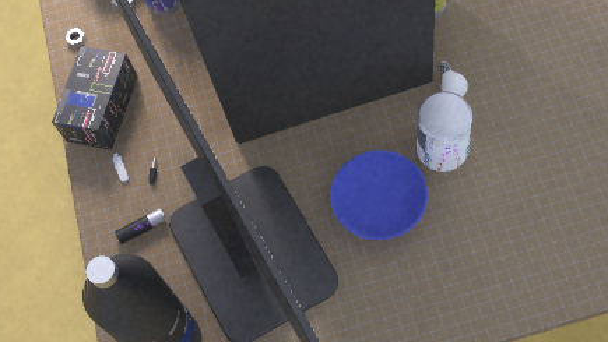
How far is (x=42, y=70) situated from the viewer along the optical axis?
91.41 inches

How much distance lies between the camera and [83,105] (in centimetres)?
139.1

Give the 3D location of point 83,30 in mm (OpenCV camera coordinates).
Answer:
(-343, -220, 1523)

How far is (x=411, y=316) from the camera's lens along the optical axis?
128.7 centimetres

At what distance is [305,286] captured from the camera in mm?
1309

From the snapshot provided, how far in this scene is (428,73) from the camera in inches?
54.92

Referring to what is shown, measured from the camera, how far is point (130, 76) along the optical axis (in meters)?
1.451

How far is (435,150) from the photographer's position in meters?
1.299

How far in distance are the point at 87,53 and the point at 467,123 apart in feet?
1.847

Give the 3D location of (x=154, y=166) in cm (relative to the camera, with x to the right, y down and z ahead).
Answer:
(-21.5, -0.6, 140.9)

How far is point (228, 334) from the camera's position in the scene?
129.4 cm

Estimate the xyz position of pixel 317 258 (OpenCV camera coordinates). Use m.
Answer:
(0.019, 0.120, 1.323)

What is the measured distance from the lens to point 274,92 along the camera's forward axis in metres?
1.314
